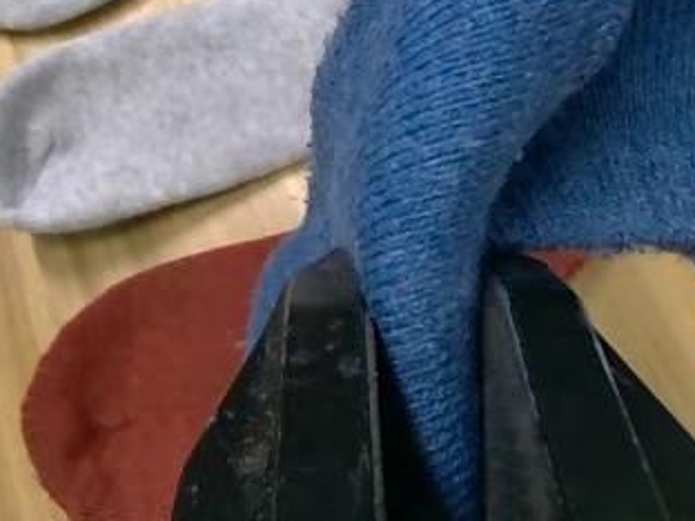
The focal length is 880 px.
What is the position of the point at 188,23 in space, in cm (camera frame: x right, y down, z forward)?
(-6.0, -9.0, 32.3)

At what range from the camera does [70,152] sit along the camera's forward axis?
314 mm

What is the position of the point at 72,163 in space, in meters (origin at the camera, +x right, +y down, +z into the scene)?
(-0.099, -0.035, 0.310)

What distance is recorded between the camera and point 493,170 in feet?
0.263

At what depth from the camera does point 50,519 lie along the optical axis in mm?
285

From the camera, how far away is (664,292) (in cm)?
28.0

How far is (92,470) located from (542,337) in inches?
8.77

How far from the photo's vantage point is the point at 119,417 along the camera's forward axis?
279 millimetres

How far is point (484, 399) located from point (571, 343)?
0.036ft

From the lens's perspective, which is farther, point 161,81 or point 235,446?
point 161,81

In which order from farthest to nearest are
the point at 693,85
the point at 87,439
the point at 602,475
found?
the point at 87,439 > the point at 693,85 > the point at 602,475

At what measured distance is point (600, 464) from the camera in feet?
0.213

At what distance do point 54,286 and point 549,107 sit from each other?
10.20 inches

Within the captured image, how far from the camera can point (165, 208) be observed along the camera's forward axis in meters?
0.310

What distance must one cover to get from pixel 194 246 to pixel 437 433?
235mm

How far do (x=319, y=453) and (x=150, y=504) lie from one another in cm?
22.4

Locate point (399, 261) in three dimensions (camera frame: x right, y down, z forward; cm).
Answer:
(0.5, 0.0, 7.9)

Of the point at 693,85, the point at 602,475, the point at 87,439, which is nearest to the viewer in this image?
the point at 602,475

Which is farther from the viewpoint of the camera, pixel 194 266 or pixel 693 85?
pixel 194 266

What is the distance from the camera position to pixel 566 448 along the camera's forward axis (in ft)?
0.215

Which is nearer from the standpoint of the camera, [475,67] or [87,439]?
[475,67]

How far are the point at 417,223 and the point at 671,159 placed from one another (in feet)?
0.117

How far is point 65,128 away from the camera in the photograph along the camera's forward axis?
1.038 ft
